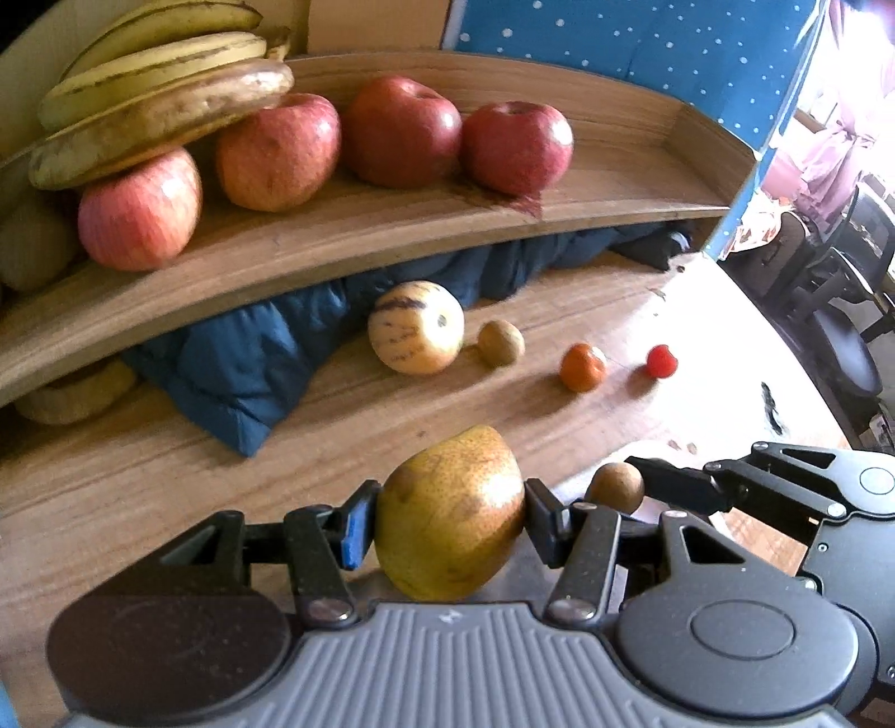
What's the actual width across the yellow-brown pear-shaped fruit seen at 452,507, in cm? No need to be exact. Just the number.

5

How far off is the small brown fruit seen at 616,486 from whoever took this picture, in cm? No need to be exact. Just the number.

16

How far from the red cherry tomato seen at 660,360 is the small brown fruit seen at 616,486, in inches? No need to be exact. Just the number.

5

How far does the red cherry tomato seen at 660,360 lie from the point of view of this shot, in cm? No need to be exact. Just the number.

25

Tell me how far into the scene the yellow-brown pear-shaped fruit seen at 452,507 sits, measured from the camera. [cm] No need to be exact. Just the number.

11

